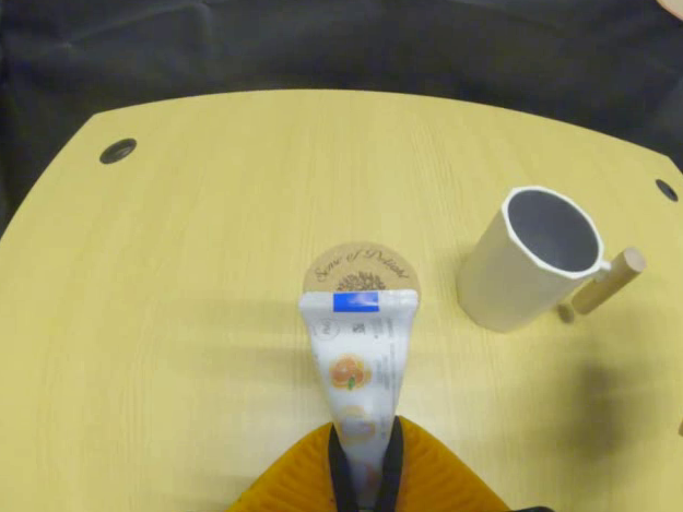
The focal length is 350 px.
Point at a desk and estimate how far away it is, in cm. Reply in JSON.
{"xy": [156, 318], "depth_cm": 27.0}
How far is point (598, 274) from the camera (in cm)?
23.5
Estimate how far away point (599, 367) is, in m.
0.275
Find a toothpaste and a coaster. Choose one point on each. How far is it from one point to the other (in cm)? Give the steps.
Toothpaste: pixel (361, 352), depth ≈ 13.5 cm
Coaster: pixel (361, 270), depth ≈ 31.4 cm
Difference across the image ≈ 4.1 cm
Depth difference = 31.4 - 13.5 = 17.9 cm
Straight-line distance = √(difference across the image² + depth difference²) = √(4.1² + 17.9²) = 18.4 cm
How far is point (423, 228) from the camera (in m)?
0.355
